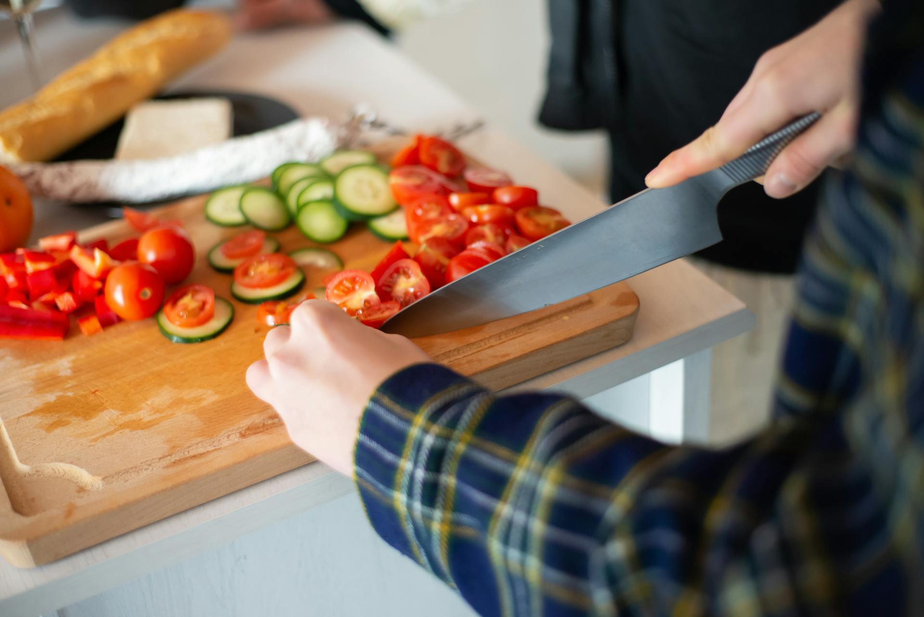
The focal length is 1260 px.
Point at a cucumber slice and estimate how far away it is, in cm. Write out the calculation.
Location: (200, 330)
Edge pixels: (161, 333), (233, 316)
Size in pixels = √((233 − 161)² + (333 − 316)²) = 74 px
Physical size ≈ 4.7 cm
Distance from the camera = focal length × physical size / size in pixels = 1260 × 4.7 / 74 = 80.0 cm
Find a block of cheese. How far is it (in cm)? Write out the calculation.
Location: (173, 127)
Edge pixels: (118, 139), (231, 114)
Size in pixels = √((231 − 118)² + (139 − 114)²) = 116 px
Physical size ≈ 9.6 cm
Distance from the camera = focal length × physical size / size in pixels = 1260 × 9.6 / 116 = 104.3 cm
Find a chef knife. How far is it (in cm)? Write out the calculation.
Location: (592, 250)
Edge pixels: (385, 331), (818, 116)
Size in pixels = √((818 − 385)² + (331 − 116)²) = 483 px
Physical size ≈ 29.4 cm
Distance from the camera = focal length × physical size / size in pixels = 1260 × 29.4 / 483 = 76.7 cm
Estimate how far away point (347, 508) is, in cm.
77.6
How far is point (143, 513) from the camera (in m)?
0.708
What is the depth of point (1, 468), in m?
0.723
